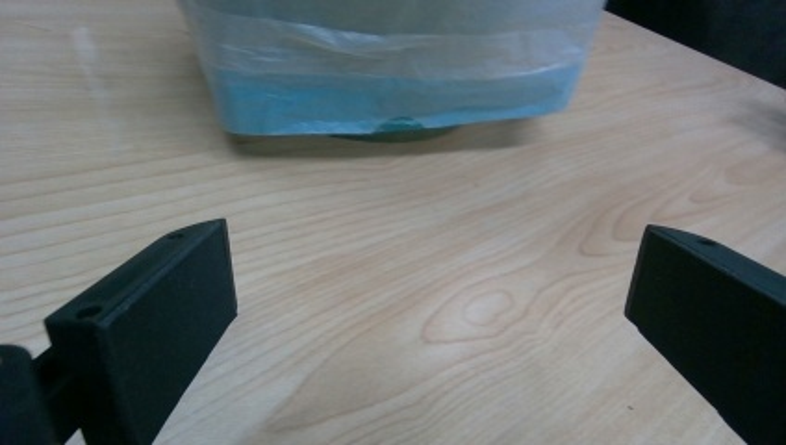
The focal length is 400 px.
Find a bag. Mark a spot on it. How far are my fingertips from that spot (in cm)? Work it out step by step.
Where the fingertips would meet: pixel (429, 245), depth: about 11.2 cm
Bag: pixel (334, 67), depth: about 17.2 cm
Ahead = object depth - fingertip depth = 17.2 - 11.2 = 6.0 cm
Right of the fingertips: about -3.5 cm
Down from the fingertips: about -7.3 cm
Distance = sqrt(ahead^2 + right^2 + down^2) = sqrt(6.0^2 + (-3.5)^2 + (-7.3)^2) = 10.1 cm
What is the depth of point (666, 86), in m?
0.402
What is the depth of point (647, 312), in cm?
8.5
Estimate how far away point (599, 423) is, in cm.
13.0
